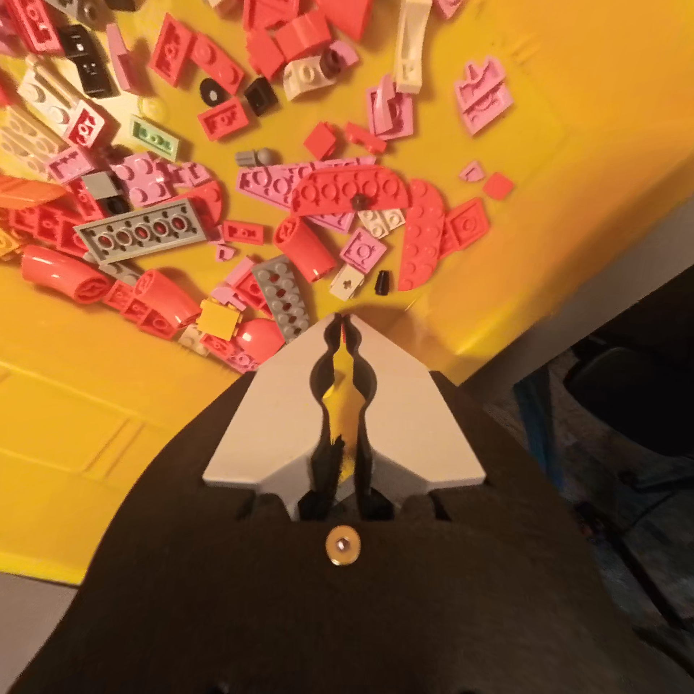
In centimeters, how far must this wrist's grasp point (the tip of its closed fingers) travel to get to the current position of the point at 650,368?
33.9

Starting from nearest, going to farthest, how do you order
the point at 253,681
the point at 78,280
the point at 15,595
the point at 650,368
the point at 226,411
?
the point at 253,681, the point at 226,411, the point at 78,280, the point at 650,368, the point at 15,595

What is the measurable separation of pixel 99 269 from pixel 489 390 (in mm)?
225

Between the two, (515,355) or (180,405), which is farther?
(515,355)

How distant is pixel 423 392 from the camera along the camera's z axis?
0.09m

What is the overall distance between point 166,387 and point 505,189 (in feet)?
0.57

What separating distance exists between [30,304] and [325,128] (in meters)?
0.14

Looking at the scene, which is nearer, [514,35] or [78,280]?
[514,35]

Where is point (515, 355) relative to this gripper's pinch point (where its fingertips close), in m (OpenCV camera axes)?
(0.103, 0.020, 0.025)

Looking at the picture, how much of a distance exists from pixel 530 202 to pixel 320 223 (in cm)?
8.6

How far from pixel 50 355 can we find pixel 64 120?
0.09 m

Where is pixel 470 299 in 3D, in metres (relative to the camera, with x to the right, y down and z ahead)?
(0.051, -0.020, 0.122)

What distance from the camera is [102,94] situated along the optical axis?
0.327 ft

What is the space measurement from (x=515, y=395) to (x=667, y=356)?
1.02m

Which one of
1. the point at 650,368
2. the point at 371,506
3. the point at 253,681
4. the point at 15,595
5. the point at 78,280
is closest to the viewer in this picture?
the point at 253,681

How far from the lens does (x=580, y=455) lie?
1318 mm

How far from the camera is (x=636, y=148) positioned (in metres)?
0.09

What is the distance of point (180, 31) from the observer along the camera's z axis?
0.296 feet

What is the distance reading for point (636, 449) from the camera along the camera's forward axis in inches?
49.43

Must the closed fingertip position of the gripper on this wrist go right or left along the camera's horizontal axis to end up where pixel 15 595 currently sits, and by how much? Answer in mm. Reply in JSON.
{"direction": "left", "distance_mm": 1029}

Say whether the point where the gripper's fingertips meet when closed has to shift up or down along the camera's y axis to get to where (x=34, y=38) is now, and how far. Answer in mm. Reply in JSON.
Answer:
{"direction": "up", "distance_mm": 80}

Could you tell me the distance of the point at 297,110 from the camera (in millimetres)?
106

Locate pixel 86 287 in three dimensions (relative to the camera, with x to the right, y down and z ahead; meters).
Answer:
(-0.112, -0.026, 0.125)

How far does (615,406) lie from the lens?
1.048 feet

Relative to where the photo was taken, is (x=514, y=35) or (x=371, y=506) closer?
(x=514, y=35)

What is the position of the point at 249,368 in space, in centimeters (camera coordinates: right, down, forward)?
(-5.5, 1.2, 16.2)

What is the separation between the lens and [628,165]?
0.09 m
